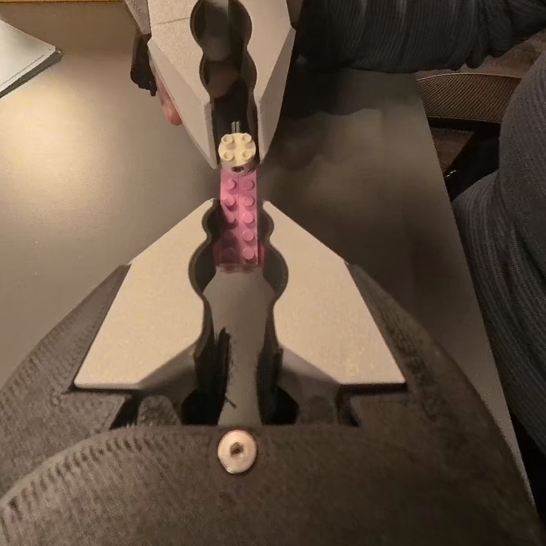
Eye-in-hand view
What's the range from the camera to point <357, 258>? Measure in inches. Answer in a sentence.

The estimated depth of point <357, 258> from the camera is 8in.

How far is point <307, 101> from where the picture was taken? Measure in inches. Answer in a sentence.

Relative to the camera, point <307, 101> sits at a depth of 10in.

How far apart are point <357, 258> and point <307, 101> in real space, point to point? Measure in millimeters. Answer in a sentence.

The straight-line distance between point <357, 258> and point <307, 101> is 147mm.

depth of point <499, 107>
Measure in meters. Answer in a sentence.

From the lens, point <499, 107> is about 0.40m away.

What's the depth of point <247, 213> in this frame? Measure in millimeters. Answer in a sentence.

The camera sees point <247, 213> at a depth of 132mm.

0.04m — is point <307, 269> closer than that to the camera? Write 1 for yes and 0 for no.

0

